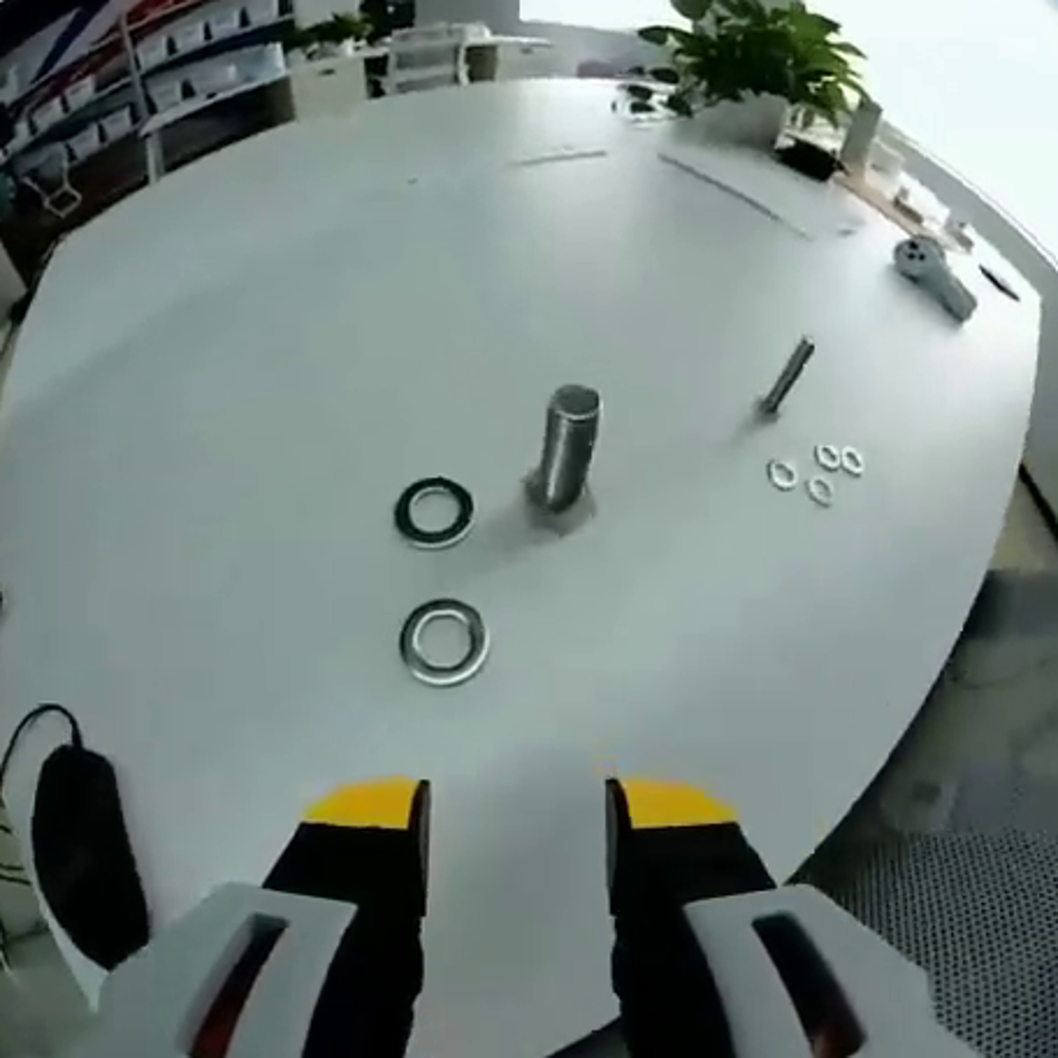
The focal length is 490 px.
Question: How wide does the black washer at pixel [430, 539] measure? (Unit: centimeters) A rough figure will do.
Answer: ~4cm.

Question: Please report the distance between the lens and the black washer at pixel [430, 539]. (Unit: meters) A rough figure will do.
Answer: ~0.21m.

